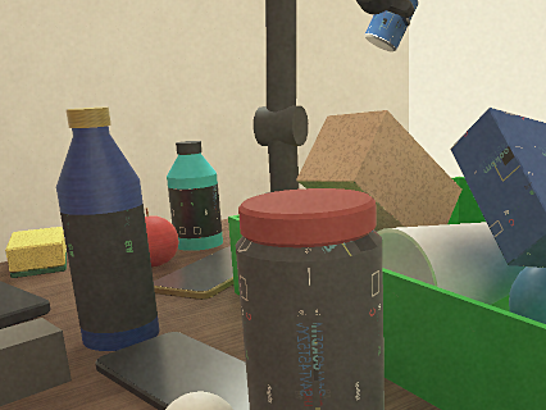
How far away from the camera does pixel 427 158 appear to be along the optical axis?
56.2 centimetres

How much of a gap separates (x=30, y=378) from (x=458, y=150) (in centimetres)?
32.1

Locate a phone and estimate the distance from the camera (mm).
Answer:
(199, 277), 629 mm

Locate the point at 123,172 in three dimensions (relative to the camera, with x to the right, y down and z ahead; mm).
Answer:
(-109, -23, 474)

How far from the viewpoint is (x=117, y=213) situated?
0.467 metres

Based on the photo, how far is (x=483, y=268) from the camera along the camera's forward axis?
44.0 cm

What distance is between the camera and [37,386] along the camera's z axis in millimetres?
422

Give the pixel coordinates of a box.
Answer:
[381, 169]

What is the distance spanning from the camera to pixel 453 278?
420 millimetres

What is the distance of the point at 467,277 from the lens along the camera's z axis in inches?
16.87

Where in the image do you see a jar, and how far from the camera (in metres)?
[313,333], 0.274 metres

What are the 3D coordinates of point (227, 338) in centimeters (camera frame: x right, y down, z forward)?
(-3.6, 10.6, 49.1)

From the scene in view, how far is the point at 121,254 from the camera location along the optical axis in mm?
473

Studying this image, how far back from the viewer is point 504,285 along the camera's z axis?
458 mm
